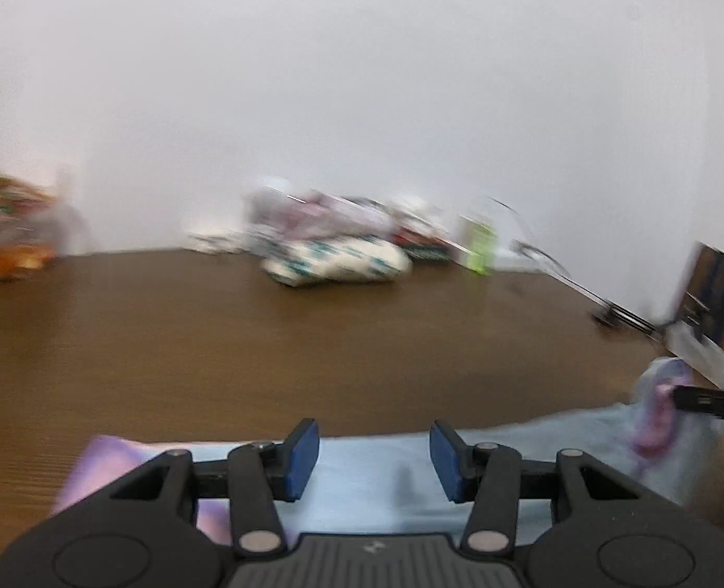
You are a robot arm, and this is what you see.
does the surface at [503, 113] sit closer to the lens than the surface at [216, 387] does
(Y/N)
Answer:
N
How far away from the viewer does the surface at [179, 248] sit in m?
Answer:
0.657 m from the camera.
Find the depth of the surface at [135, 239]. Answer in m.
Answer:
Looks like 0.646 m.
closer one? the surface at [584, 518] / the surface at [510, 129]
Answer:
The surface at [584, 518], it seems.
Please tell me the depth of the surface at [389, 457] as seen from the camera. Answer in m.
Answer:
Depth: 0.236 m.
